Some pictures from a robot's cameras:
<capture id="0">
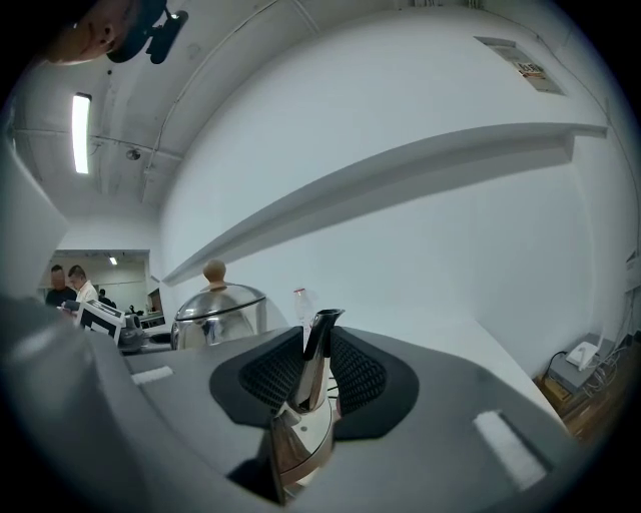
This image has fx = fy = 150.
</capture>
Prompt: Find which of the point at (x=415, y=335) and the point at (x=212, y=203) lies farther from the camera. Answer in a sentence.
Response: It's the point at (x=212, y=203).

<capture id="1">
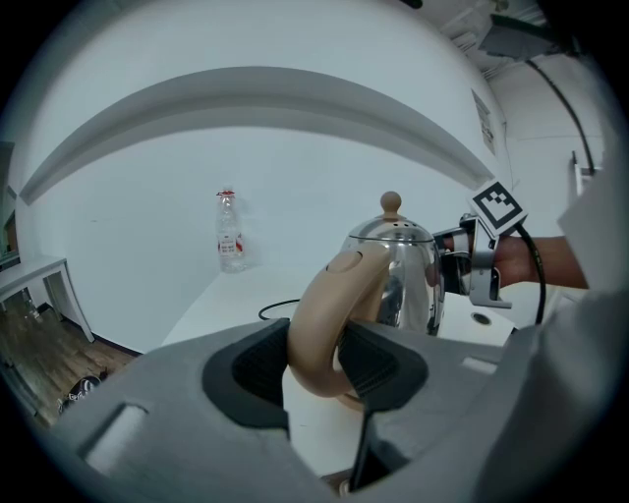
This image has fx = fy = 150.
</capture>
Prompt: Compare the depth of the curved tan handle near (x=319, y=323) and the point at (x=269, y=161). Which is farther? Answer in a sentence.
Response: That's the point at (x=269, y=161).

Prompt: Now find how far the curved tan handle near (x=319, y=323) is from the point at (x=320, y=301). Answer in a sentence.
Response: It's about 1.3 cm.

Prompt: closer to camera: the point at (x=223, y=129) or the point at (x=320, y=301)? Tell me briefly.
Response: Closer: the point at (x=320, y=301)

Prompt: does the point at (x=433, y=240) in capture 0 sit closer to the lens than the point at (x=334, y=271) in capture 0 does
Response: yep

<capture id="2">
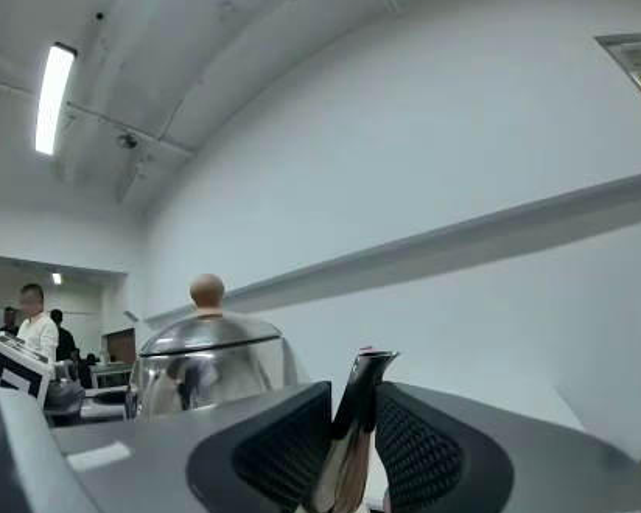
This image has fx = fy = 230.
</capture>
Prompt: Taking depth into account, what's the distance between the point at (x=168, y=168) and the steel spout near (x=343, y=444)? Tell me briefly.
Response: approx 327.2 cm

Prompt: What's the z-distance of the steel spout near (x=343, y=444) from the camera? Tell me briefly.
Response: Close to 9.3 cm.

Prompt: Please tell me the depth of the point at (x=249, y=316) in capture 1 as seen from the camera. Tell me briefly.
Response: Close to 30.1 cm.

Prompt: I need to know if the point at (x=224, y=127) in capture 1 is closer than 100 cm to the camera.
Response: yep

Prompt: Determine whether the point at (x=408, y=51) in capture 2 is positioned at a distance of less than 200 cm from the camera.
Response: yep

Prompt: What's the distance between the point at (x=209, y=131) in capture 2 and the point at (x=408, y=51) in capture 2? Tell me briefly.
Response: roughly 195.9 cm

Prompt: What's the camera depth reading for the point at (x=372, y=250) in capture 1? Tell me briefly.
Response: Depth: 9.6 cm.

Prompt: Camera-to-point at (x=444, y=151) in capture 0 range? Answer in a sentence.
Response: I'd estimate 46.1 cm.

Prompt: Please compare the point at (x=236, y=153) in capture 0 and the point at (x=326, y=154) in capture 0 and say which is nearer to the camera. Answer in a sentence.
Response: That's the point at (x=326, y=154) in capture 0.

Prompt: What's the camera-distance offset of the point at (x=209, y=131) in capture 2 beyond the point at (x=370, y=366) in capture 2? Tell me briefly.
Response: 207.4 cm.

